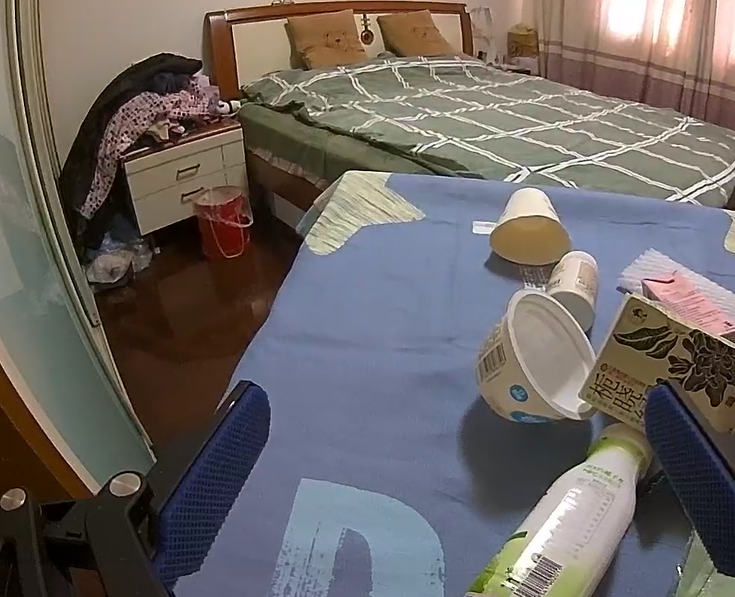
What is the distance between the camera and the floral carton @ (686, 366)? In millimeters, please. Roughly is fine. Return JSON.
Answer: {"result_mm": 224}
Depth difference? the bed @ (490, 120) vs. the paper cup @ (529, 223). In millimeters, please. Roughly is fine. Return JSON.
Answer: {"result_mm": 1251}
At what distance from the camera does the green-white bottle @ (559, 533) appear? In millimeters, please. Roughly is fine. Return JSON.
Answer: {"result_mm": 186}
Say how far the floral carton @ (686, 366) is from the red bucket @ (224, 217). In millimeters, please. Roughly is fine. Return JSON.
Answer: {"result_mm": 1952}
